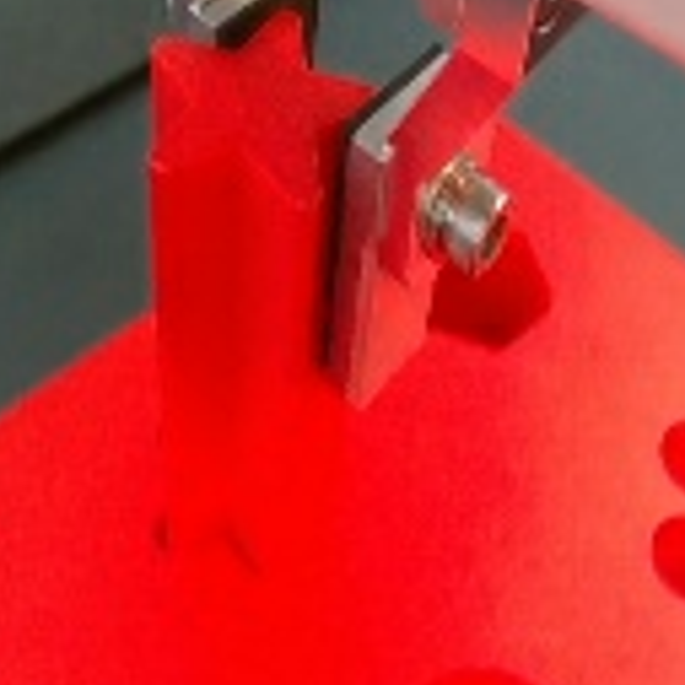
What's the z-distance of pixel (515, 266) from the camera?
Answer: 21.4cm
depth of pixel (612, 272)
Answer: 20.7cm
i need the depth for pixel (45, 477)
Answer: 16.3cm
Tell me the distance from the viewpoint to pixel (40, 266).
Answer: 26.4cm
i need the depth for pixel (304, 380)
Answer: 13.1cm
